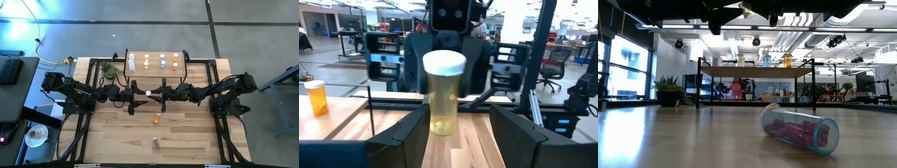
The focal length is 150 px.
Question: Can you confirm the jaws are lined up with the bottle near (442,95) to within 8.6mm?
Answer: Nope.

